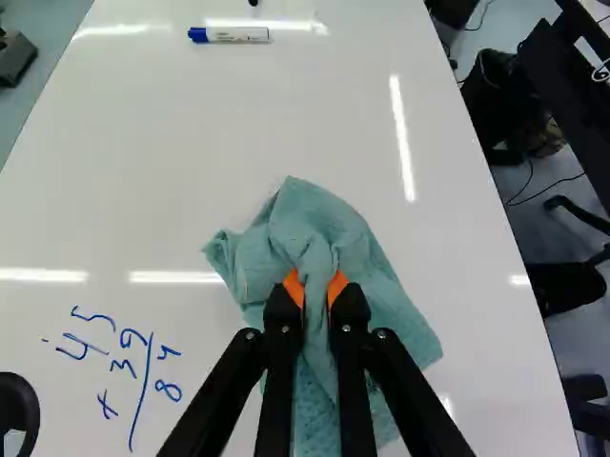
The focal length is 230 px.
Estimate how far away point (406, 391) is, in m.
0.095
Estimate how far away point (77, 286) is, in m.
0.216
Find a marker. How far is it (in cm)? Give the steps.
Pixel: (197, 33)
Endpoints: (188, 35), (269, 35)
Apparent span = 269 - 188 = 81 px
Physical span: about 12.0 cm
Distance from the camera = focal length * physical span / apparent span = 230 * 12.0 / 81 = 34.1 cm
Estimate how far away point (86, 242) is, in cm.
23.1
